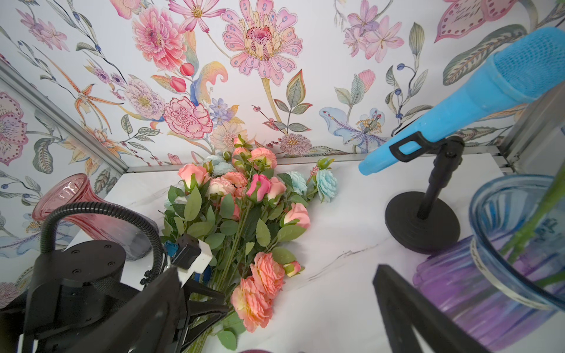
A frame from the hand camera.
If horizontal pixel positions are counted from the image's right edge, is the mic's value smaller or larger than the gripper's?
Answer:
smaller
To measure how far the mic is from the gripper, holding the tape's zero end at the gripper, which way would the tape run as seen from the camera, left or right?
Answer:
right
